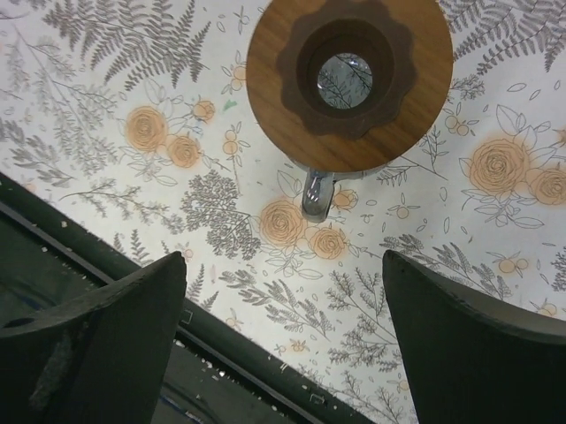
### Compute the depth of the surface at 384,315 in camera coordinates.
0.289 metres

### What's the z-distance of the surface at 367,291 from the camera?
0.289 metres

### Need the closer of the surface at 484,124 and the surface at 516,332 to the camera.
The surface at 516,332

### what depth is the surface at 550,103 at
0.247 metres

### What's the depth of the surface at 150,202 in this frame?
0.313 metres

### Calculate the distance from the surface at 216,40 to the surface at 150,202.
0.151 metres

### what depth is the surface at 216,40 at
0.284 metres

